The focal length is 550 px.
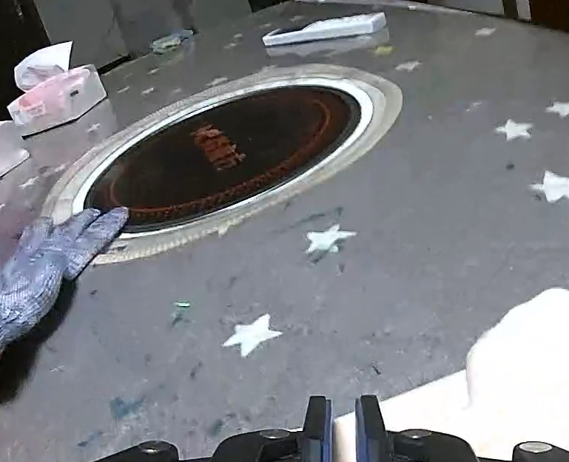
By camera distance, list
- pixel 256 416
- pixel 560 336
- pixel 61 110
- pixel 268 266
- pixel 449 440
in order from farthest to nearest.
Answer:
pixel 61 110, pixel 268 266, pixel 256 416, pixel 560 336, pixel 449 440

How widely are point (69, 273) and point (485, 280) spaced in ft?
0.78

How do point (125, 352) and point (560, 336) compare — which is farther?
point (125, 352)

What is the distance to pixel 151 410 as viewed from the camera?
0.21 m

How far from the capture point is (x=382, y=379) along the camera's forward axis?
188 millimetres

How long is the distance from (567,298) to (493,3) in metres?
2.73

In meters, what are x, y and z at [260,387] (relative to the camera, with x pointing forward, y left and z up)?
(0.203, 0.010, -0.059)

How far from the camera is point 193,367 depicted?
22.4cm

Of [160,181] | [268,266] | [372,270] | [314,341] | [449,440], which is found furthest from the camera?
[160,181]

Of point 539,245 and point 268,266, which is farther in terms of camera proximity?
point 268,266

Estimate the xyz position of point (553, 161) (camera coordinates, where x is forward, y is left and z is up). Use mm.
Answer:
(273, -145, 40)

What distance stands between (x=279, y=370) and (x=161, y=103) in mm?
468

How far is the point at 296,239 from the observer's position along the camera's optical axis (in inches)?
11.08

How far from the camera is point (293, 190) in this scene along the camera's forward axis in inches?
13.09

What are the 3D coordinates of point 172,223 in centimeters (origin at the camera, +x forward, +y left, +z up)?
(34.6, 7.1, 0.5)

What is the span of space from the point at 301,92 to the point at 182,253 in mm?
246

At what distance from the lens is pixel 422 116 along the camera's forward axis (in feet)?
1.21

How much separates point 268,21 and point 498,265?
74.5 cm

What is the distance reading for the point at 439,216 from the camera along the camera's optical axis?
0.26m

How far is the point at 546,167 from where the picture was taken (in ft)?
0.89

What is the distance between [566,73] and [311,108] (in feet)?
0.69

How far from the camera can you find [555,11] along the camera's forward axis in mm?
2115

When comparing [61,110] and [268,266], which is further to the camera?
[61,110]
